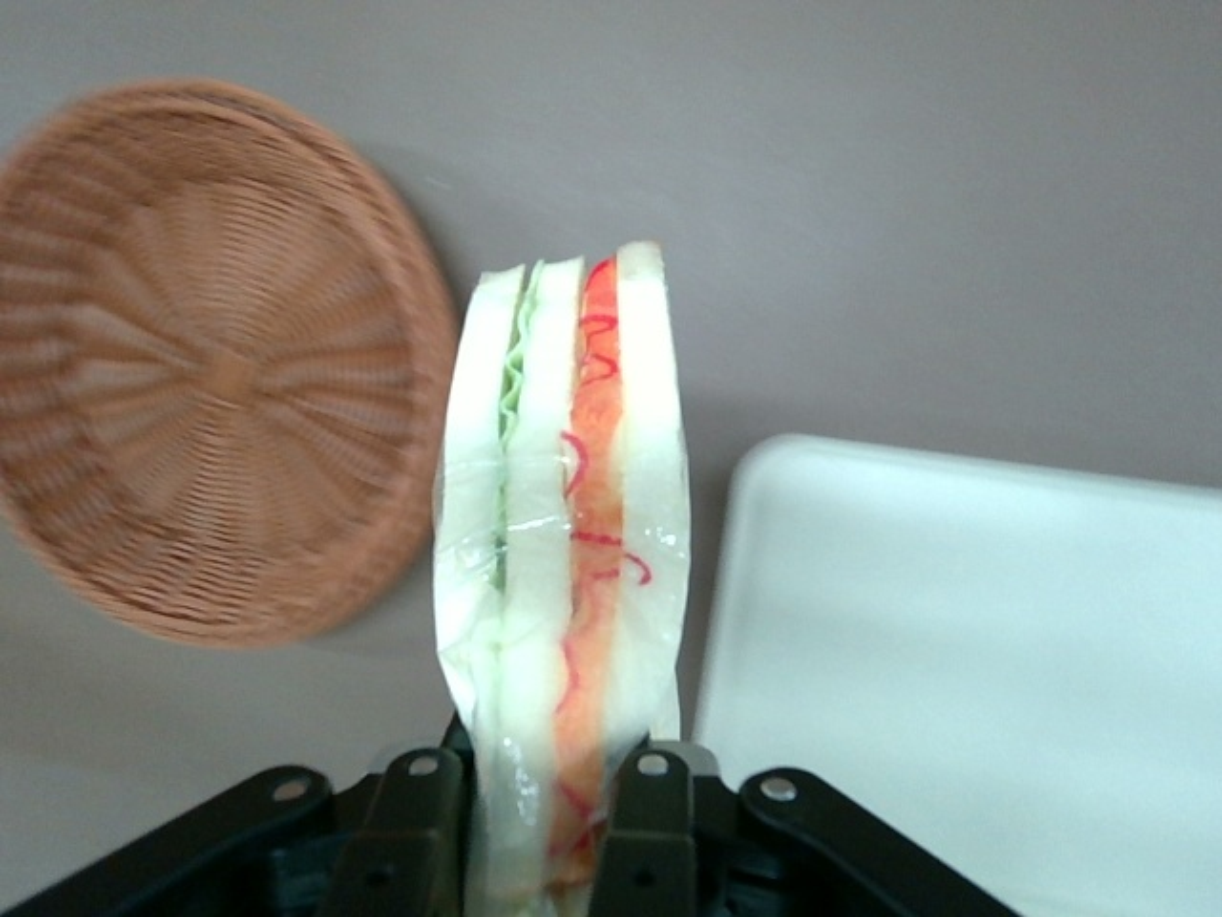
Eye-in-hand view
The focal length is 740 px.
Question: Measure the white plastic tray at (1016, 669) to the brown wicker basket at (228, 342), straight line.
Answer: Approx. 47.4 centimetres

